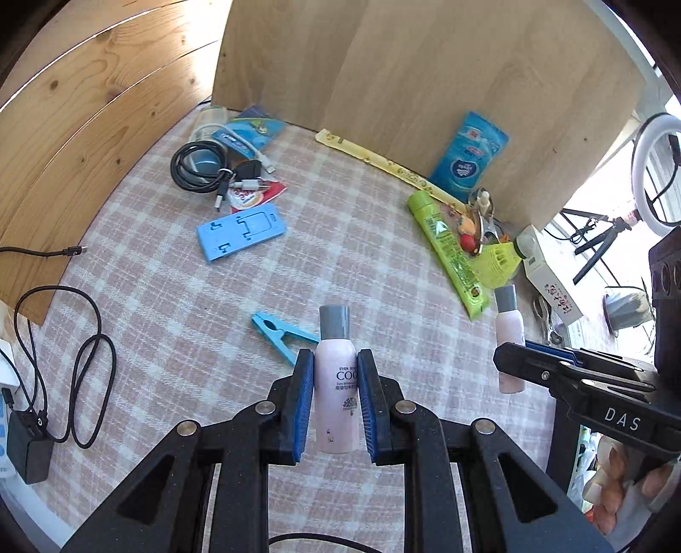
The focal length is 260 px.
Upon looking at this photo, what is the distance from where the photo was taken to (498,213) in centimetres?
33.3

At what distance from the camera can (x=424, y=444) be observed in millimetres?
60

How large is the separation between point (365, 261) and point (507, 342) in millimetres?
145

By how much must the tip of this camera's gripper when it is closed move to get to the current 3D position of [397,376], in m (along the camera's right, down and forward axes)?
(0.051, 0.039, 0.076)

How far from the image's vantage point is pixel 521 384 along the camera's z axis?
12.5 centimetres

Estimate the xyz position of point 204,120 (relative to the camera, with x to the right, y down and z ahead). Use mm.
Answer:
(-154, -194, 229)

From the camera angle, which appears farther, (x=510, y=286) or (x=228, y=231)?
(x=228, y=231)

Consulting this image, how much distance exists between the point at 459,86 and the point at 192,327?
1.205 feet

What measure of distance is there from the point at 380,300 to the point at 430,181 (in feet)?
0.651

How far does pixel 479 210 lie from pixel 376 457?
1.039ft

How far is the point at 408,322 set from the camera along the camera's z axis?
23.0 centimetres

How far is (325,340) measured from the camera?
0.117 meters

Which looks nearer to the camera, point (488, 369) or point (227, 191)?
point (227, 191)

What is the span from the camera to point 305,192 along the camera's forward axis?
25.4 centimetres

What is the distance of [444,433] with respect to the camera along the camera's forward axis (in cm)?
6.8

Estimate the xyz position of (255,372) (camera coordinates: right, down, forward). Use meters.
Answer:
(-0.060, 0.062, 0.178)

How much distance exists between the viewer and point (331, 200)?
0.259 meters

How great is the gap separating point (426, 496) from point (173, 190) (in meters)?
0.290

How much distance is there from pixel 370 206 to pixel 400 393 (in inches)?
8.77

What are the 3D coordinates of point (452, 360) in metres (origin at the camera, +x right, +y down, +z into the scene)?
(0.109, 0.070, 0.227)

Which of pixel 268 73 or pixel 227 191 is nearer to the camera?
pixel 227 191

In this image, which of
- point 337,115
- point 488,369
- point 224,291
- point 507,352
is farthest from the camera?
point 337,115

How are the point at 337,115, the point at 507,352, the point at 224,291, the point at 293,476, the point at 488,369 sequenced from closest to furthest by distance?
the point at 507,352
the point at 293,476
the point at 224,291
the point at 488,369
the point at 337,115

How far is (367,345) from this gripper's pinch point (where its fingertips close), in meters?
0.084

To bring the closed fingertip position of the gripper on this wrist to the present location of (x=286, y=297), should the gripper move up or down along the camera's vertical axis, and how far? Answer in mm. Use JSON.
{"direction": "up", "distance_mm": 27}

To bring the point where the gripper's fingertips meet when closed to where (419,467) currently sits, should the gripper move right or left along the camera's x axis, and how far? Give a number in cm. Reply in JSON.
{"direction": "right", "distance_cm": 2.1}

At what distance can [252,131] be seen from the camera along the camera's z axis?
250 mm
